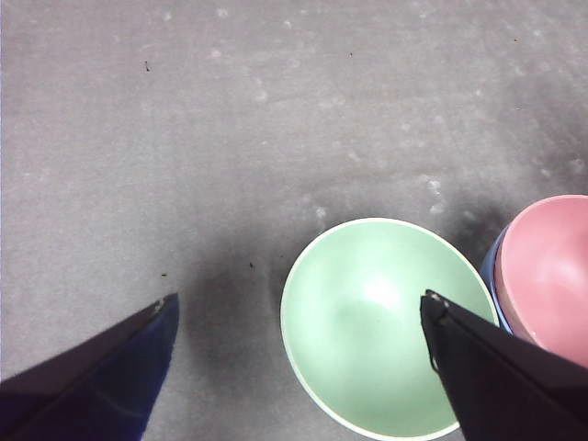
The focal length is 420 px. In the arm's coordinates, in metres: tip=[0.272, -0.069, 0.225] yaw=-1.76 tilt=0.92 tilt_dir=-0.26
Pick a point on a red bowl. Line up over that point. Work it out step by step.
Red bowl: at (542, 259)
Going straight down, the gripper lands at: (276, 407)
Gap right in the picture: about 0.227 m
Gap up in the picture: about 0.116 m
Picture right, in the arm's axes = (cos(yaw), sin(yaw)) = (cos(-1.76), sin(-1.76)) = (-0.188, -0.982)
Picture up, in the arm's axes = (-sin(yaw), cos(yaw)) = (0.982, -0.188)
Move = gap right * picture right + gap up * picture up = 0.227 * (-0.188, -0.982) + 0.116 * (0.982, -0.188) = (0.071, -0.245) m
New position = tip + move = (0.272, -0.069) + (0.071, -0.245) = (0.343, -0.314) m
Distance to move = sqrt(0.071^2 + (-0.245)^2) = 0.255 m
Lined up before moving (within 0.02 m)? 0.255 >= 0.02, so no
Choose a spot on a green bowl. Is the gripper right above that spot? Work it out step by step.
Green bowl: at (358, 354)
Going straight down, the gripper lands at: (276, 407)
Gap right in the picture: about 0.063 m
Gap up in the picture: about 0.038 m
Picture right, in the arm's axes = (cos(yaw), sin(yaw)) = (cos(-1.76), sin(-1.76)) = (-0.188, -0.982)
Picture up, in the arm's axes = (-sin(yaw), cos(yaw)) = (0.982, -0.188)
Move = gap right * picture right + gap up * picture up = 0.063 * (-0.188, -0.982) + 0.038 * (0.982, -0.188) = (0.025, -0.069) m
New position = tip + move = (0.272, -0.069) + (0.025, -0.069) = (0.297, -0.138) m
Distance to move = sqrt(0.025^2 + (-0.069)^2) = 0.073 m
Lined up (within 0.02 m)? 0.073 >= 0.02, so no
